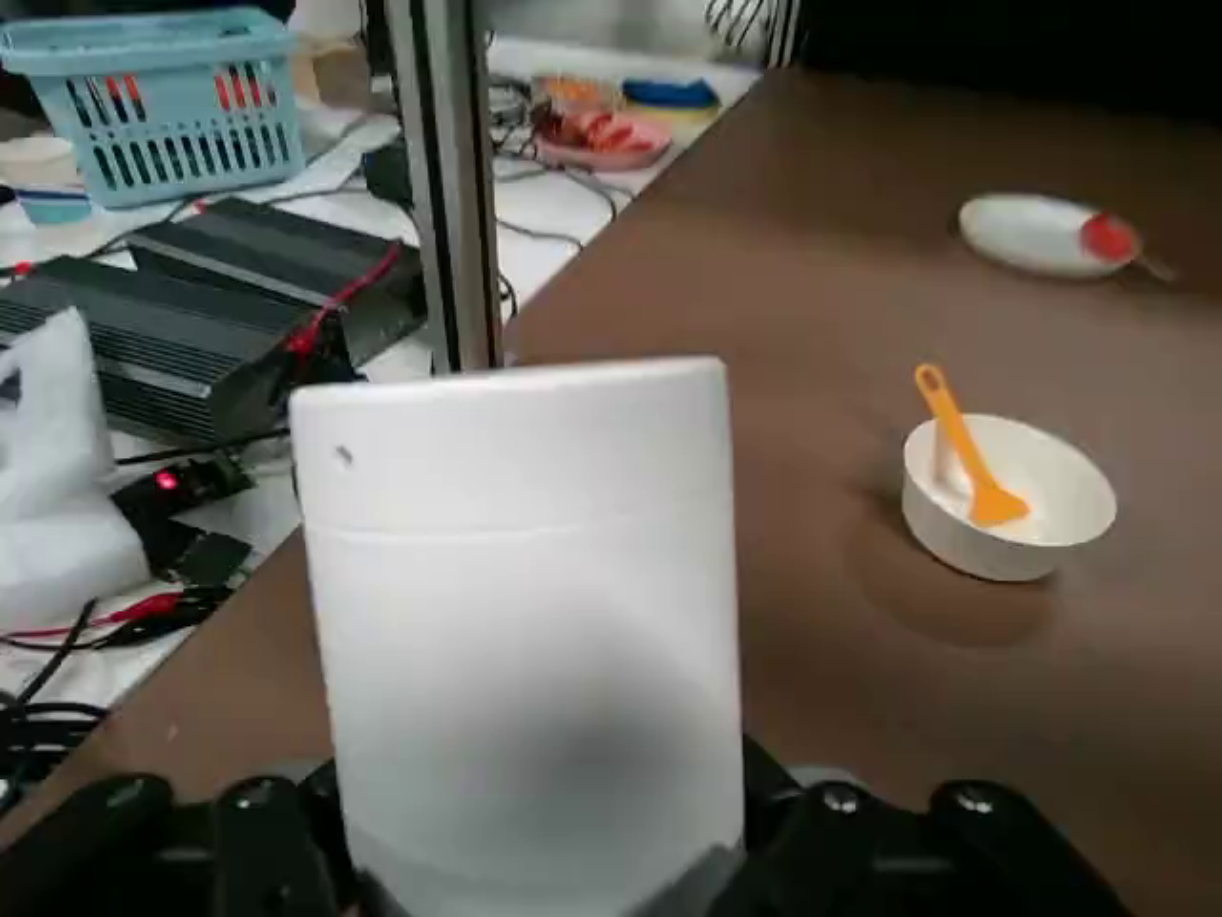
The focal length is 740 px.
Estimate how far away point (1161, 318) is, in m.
0.71
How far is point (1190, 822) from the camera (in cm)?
33.4
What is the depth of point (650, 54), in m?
1.58
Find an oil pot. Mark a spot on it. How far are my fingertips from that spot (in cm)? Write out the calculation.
Where the fingertips would meet: at (575, 709), depth ≈ 15.6 cm
Oil pot: at (535, 612), depth ≈ 8.2 cm
Forward = object depth - fingertip depth = 8.2 - 15.6 = -7.4 cm
Right of the fingertips ≈ 0.0 cm
Down from the fingertips ≈ -3.5 cm
Straight-line distance = √(forward² + right² + down²) = √((-7.4)² + 0.0² + (-3.5)²) = 8.2 cm
